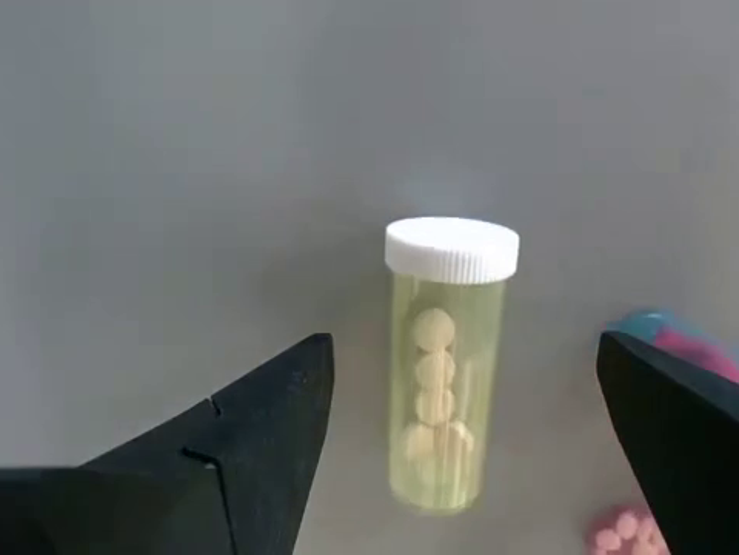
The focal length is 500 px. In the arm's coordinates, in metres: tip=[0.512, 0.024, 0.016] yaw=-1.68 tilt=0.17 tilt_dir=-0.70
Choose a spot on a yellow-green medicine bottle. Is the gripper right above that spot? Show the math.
Yellow-green medicine bottle: at (442, 378)
Spot straight below the gripper: (479, 359)
Error right in the image: about -0.009 m
Error up in the image: about -0.004 m
Image right, in the arm's axes = (cos(yaw), sin(yaw)) = (cos(-1.68), sin(-1.68)) = (-0.109, -0.994)
Image up, in the arm's axes = (-sin(yaw), cos(yaw)) = (0.994, -0.109)
Move = error right * image right + error up * image up = -0.009 * (-0.109, -0.994) + (-0.004) * (0.994, -0.109) = (-0.003, 0.009) m
Goal = tip + move = (0.512, 0.024) + (-0.003, 0.009) = (0.509, 0.033) m
Length of the move = sqrt((-0.003)^2 + 0.009^2) = 0.009 m
Lined up (within 0.02 m)? 0.009 < 0.02, so yes
